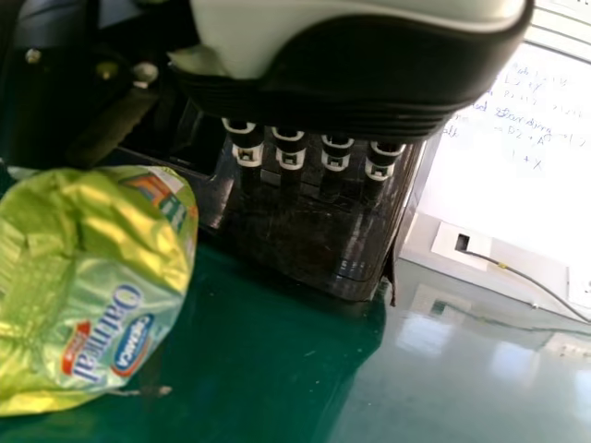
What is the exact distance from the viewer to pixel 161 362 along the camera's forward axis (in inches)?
3.72

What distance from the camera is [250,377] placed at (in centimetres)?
10.2

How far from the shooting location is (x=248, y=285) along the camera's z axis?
0.621ft

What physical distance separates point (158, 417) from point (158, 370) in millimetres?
21

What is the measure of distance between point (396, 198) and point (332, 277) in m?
0.057

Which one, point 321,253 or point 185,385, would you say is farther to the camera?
point 321,253

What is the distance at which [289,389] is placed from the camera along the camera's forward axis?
10.1cm

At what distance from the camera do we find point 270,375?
107mm

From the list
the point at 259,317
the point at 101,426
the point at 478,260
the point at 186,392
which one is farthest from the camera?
the point at 478,260

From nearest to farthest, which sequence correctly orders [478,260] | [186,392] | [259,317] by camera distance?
[186,392] < [259,317] < [478,260]

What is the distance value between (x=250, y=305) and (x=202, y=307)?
0.088 feet

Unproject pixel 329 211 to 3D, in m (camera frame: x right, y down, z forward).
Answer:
(0.012, 0.007, 0.191)

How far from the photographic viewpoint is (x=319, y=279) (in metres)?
0.191

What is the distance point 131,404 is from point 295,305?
115 millimetres

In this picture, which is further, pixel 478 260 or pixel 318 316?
pixel 478 260

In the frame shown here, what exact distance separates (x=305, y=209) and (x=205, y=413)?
132 millimetres

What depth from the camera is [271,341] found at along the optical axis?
0.132m

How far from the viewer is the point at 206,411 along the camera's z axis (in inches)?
3.12

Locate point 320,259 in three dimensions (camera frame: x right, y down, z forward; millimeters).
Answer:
(7, 34, 191)

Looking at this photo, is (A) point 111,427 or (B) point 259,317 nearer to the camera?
(A) point 111,427

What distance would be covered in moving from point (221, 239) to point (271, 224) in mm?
40

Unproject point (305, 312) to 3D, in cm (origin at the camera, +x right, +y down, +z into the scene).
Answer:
(-0.2, 6.0, 17.3)

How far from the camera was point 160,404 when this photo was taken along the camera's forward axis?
0.076 metres
